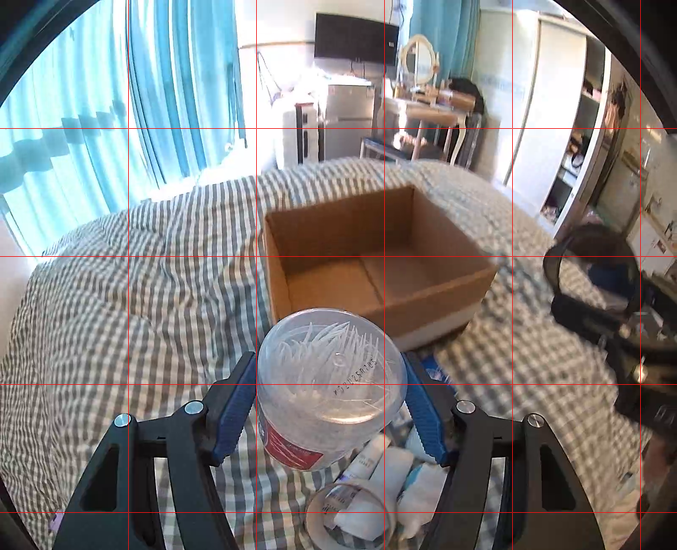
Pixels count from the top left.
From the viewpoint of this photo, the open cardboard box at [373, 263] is 39.1 cm away.
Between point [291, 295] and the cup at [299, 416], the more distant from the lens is point [291, 295].
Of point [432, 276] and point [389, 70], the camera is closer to point [432, 276].
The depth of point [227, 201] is 49.5 cm.
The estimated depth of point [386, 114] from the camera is 187.6 cm.
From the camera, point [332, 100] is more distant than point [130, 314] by 118.0 cm.
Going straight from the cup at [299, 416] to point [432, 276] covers 32.5 cm.
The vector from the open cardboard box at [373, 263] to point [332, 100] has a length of 170.4 cm.
